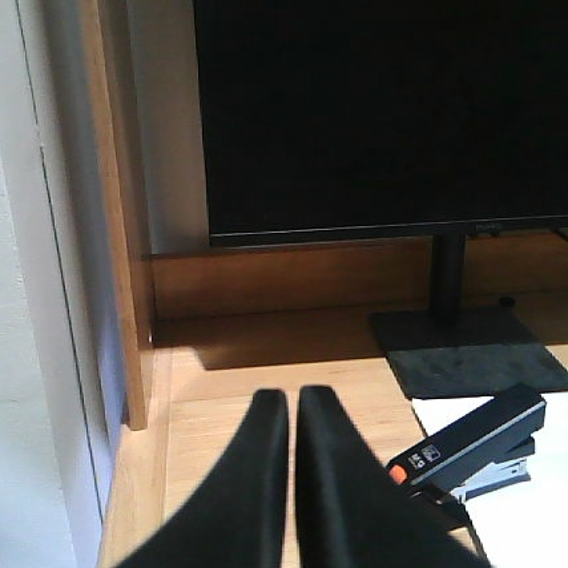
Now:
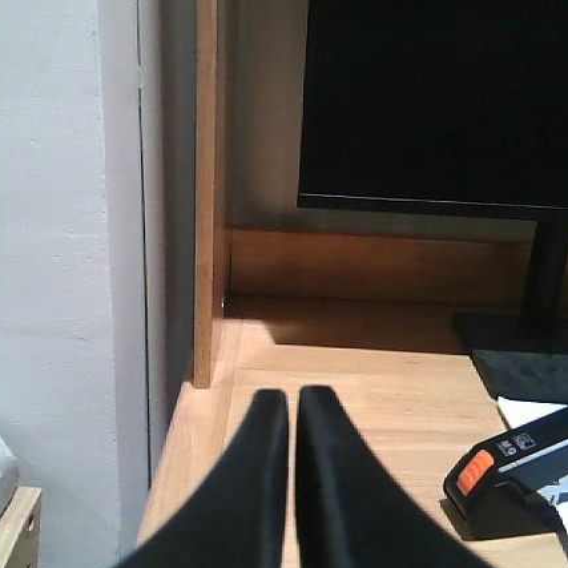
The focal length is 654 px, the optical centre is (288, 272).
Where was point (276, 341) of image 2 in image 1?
[205, 367]
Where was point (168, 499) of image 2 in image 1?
[117, 552]
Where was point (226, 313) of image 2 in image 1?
[155, 344]
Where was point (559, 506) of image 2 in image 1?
[467, 503]
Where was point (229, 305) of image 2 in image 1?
[156, 336]
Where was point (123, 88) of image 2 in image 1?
[23, 156]
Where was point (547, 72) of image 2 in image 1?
[424, 103]
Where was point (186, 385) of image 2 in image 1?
[124, 428]
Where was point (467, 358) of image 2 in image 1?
[384, 360]
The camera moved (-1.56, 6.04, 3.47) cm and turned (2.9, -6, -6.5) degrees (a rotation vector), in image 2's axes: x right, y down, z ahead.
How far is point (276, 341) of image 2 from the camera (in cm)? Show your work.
Same point in image 1: (205, 367)
Lens distortion: small
Without the rotation = (205, 367) rotated by (-2.9, 6, 6.5) degrees = (261, 394)
Disparity in y = 394 - 341 = 53 px
Pixels from centre = 394 - 272 = 122 px
Depth = (focal length * move down - pixels from centre * move ahead) / disparity = (654 * 6.04 - 122 * 3.47) / 53 = (3950.16 - 423.34) / 53 = 3526.82 / 53 = 66.5 cm
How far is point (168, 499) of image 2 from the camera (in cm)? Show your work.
Same point in image 1: (117, 552)
Lens distortion: small
Without the rotation = (117, 552) rotated by (-2.9, 6, 6.5) degrees = (153, 567)
Disparity in y = 567 - 499 = 68 px
Pixels from centre = 567 - 272 = 295 px
Depth = (focal length * move down - pixels from centre * move ahead) / disparity = (654 * 6.04 - 295 * 3.47) / 68 = (3950.16 - 1023.65) / 68 = 2926.51 / 68 = 43.0 cm
